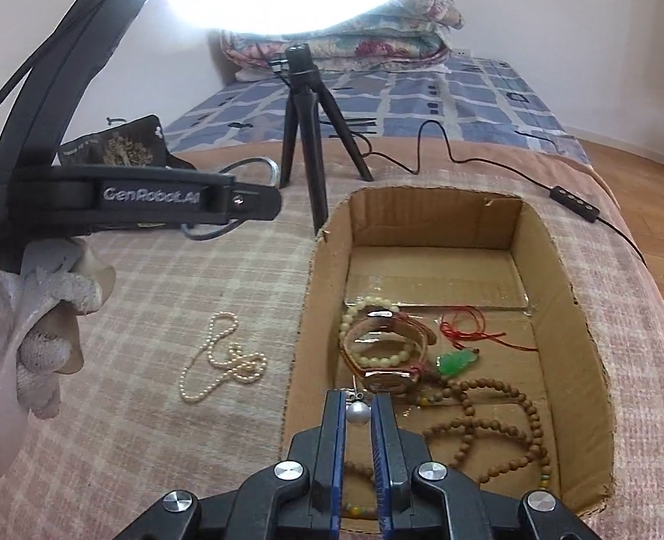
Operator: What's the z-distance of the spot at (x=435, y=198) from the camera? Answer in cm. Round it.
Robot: About 30 cm
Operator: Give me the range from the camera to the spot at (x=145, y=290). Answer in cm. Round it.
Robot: About 35 cm
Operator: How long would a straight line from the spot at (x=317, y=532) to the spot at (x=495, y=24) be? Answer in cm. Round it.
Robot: About 167 cm
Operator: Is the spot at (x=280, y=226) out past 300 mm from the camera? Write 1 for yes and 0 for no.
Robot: 1
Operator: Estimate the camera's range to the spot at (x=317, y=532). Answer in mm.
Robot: About 58 mm
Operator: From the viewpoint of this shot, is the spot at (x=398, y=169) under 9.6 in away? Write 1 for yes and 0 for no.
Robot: 0
